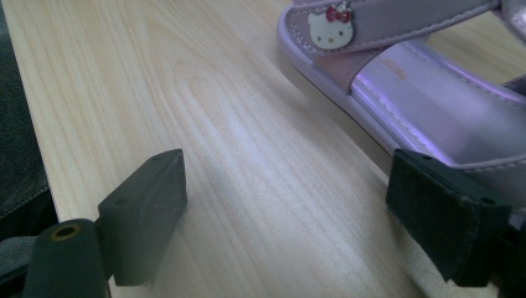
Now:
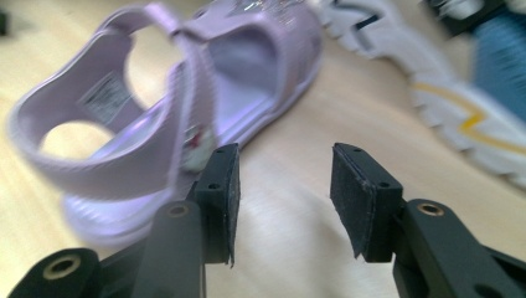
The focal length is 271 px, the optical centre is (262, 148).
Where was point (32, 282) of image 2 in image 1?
on the gripper
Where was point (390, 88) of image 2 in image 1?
out of view
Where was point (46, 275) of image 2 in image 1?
on the gripper
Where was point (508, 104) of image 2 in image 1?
out of view
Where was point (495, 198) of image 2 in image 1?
out of view
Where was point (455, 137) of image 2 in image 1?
out of view
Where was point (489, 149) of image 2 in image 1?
out of view
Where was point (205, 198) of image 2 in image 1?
on the gripper
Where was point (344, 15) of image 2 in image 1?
out of view
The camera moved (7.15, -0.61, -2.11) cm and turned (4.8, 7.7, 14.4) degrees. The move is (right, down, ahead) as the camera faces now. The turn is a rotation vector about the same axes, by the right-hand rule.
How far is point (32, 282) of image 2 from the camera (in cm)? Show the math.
In image 1: it moves with the camera, so can't triangulate
Depth by eye ≈ 4.8 cm
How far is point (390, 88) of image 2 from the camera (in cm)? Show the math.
In image 1: out of view, so can't triangulate
Depth by eye ≈ 16.4 cm
